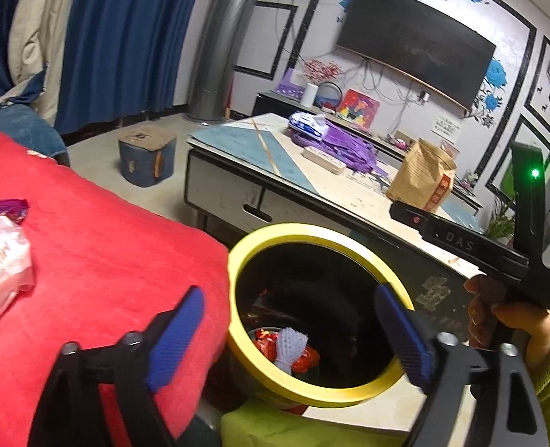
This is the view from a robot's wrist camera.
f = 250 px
So how far away from us is the spot at column 330, row 112 in this picture, in feet? Number only.
6
Depth of the spot at column 459, row 181 from the viewer, in feet? Number only.
5
Is it the spot at column 357, row 83 or the spot at column 106, row 120 that's farther from the camera?
spot at column 357, row 83
Tell me the distance from the camera to the spot at column 484, row 122. Answer in feet. Number only.
4
Is it the spot at column 313, row 276 or the spot at column 450, row 340 that's farther from the camera?
spot at column 313, row 276
How much is the distance from the spot at column 459, row 181 to the spot at column 106, row 120, in feet? Number only.
10
